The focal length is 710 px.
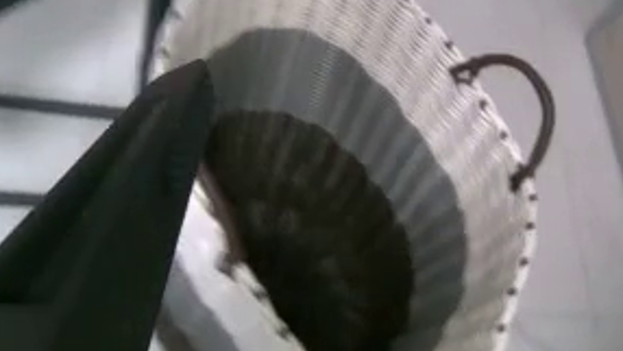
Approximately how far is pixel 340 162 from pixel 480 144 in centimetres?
29.8

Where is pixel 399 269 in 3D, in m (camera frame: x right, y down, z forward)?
(0.121, 0.124, 0.950)

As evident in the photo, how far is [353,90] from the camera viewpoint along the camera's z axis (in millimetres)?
898

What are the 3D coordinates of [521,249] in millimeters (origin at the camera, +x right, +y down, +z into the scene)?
(197, 70, 644)

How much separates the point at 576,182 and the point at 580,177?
0.050 ft

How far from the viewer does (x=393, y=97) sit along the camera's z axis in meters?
0.850

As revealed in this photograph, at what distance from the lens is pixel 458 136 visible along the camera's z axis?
767 mm

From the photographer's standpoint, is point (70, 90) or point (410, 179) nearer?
point (410, 179)

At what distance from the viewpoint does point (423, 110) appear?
80.9 centimetres

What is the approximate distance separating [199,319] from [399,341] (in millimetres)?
252

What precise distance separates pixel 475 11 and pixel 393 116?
0.631 metres

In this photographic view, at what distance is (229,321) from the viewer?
25.69 inches

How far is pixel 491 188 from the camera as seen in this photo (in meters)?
0.730

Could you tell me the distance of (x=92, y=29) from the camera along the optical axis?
45.36 inches

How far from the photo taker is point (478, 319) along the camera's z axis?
26.25 inches

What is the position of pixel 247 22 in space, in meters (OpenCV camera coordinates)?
(-0.072, -0.178, 0.823)

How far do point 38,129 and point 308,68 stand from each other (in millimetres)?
413

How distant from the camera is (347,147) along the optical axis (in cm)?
98.0

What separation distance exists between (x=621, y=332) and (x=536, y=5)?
0.703 meters
